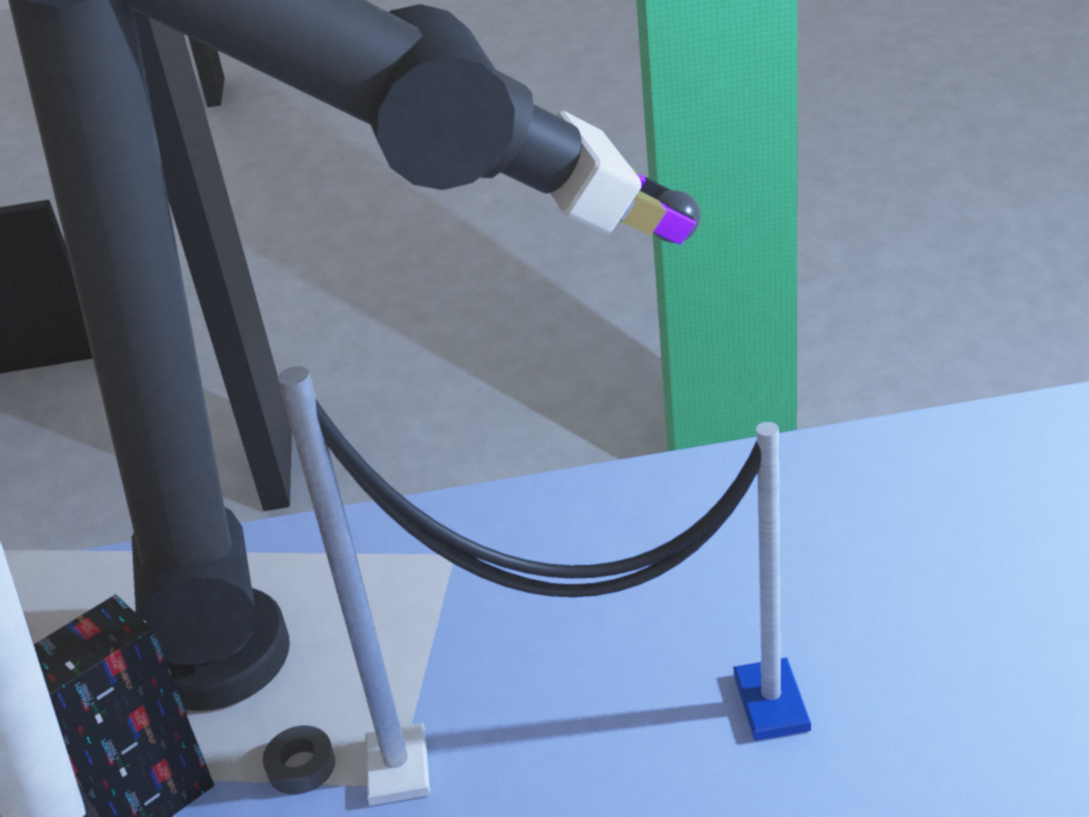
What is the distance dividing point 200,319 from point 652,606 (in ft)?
7.595

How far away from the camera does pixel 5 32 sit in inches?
204.47

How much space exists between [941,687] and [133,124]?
2.739ft

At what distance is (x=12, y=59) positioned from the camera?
496.7cm

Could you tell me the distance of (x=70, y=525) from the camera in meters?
2.863

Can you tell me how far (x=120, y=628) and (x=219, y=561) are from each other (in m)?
0.148

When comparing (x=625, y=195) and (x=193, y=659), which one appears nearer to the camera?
(x=625, y=195)

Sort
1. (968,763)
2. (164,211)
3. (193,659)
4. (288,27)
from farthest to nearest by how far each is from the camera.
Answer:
(193,659)
(968,763)
(164,211)
(288,27)

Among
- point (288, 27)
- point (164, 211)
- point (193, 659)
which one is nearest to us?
point (288, 27)

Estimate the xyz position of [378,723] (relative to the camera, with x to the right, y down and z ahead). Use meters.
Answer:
(-0.142, 0.269, 1.197)

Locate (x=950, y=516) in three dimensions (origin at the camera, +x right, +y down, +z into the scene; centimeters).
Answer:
(41.5, 11.1, 143.1)

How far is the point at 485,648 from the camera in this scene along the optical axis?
1.355 metres

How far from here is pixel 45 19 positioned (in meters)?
0.961

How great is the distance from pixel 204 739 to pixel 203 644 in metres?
0.090

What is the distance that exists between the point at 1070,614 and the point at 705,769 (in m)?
0.385

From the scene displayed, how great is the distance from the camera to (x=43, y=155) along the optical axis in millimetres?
4298

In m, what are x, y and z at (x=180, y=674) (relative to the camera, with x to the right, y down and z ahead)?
(-0.344, 0.252, 1.322)

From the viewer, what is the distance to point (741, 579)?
139.2cm

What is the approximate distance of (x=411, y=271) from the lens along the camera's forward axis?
3.514 meters

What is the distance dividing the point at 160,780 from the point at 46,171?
3381mm

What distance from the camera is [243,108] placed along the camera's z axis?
4.417 m

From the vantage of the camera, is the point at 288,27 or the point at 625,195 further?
the point at 625,195
